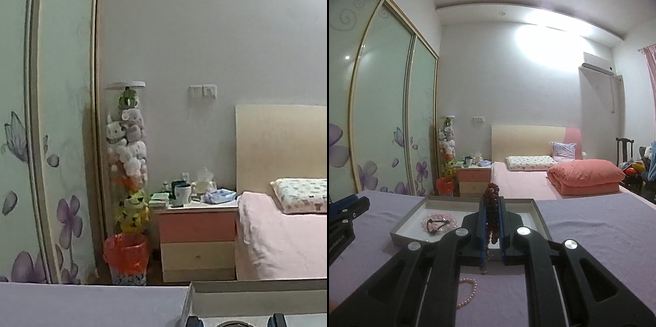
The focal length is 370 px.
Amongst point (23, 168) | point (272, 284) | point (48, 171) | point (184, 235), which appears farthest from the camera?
point (184, 235)

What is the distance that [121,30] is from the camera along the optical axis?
2277mm

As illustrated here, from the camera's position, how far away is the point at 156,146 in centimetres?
231.8

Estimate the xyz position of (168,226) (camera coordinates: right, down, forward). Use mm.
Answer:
(30, 342, 2017)

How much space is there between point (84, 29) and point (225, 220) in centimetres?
140.1

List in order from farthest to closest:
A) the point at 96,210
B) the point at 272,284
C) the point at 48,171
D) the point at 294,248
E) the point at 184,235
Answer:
the point at 96,210, the point at 184,235, the point at 48,171, the point at 294,248, the point at 272,284

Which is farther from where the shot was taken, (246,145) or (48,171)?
(246,145)

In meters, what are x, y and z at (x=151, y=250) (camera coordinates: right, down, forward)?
(-0.079, 0.517, 2.166)

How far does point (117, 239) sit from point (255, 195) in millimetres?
851

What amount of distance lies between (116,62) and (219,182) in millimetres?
1018

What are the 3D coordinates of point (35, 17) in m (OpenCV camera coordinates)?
(-0.571, -0.641, 1.441)

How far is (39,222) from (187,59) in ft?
4.321

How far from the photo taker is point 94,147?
2299 millimetres

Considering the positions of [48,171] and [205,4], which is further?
[205,4]

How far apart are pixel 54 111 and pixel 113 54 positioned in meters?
0.749

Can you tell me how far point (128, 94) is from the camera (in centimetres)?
214.3

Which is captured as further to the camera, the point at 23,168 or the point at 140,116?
the point at 140,116

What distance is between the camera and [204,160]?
7.506 ft

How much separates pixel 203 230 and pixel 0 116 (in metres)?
1.225

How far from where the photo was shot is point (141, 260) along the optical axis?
1985 mm

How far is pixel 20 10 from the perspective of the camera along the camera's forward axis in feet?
4.483

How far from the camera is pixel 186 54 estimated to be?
224.2cm

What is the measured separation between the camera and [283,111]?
2.143 metres
